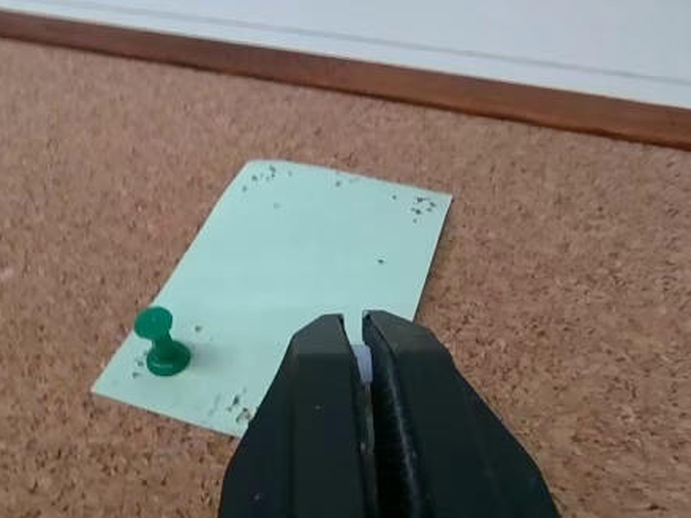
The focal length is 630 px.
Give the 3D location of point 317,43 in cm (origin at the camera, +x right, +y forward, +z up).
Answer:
(-1.1, 23.9, 8.1)

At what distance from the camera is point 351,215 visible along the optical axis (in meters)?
0.14

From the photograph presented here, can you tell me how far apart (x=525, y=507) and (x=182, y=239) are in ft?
0.31

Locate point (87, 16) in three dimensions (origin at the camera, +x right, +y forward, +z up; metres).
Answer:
(-0.110, 0.261, 0.104)

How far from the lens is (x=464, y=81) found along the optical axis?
18.5 cm

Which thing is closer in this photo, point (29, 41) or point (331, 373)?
point (331, 373)

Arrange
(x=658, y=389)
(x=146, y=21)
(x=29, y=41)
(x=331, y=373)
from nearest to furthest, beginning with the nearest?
(x=331, y=373)
(x=658, y=389)
(x=29, y=41)
(x=146, y=21)

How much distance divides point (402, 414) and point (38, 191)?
11.7 centimetres

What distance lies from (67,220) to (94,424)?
0.192 ft

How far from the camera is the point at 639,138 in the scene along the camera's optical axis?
0.550ft

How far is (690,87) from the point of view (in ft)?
0.70

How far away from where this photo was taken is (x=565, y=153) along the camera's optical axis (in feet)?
0.54

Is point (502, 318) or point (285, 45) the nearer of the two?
point (502, 318)

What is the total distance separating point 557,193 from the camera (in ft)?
0.50

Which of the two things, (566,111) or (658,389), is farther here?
(566,111)

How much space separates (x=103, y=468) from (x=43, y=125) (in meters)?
0.11

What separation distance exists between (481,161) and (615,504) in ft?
0.29

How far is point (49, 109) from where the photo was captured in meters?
0.18

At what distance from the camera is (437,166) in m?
0.16

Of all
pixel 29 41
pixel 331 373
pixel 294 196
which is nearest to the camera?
pixel 331 373

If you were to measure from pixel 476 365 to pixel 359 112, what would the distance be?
0.09 metres

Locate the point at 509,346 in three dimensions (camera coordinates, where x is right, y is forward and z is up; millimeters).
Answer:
(30, 117, -16)

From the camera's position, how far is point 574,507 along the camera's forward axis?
94 millimetres
